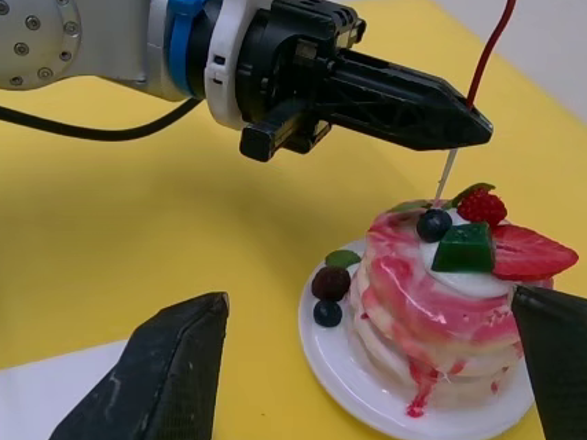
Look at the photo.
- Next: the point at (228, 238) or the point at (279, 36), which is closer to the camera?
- The point at (279, 36) is the nearer one.
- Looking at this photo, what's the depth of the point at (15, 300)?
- The point at (15, 300) sits about 10.5 in away.
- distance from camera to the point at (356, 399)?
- Close to 9.3 in.
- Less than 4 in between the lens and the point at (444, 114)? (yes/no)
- no
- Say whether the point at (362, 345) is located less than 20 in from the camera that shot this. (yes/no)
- yes
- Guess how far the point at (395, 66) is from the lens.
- I'd estimate 9.3 in.
